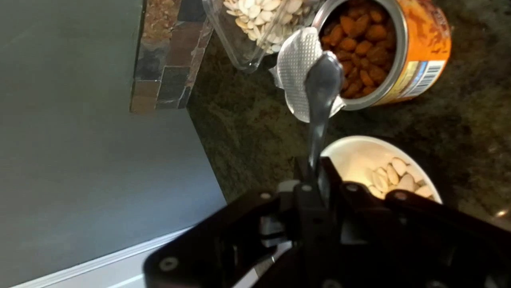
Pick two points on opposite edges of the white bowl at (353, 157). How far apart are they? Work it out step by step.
True size: about 8.4 cm
Edge pixels: (330, 144), (441, 198)
Apparent size = sqrt((441 - 330)^2 + (198 - 144)^2) = 123 px
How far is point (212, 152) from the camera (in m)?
0.57
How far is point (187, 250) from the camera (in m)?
0.09
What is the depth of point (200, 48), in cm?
51.3
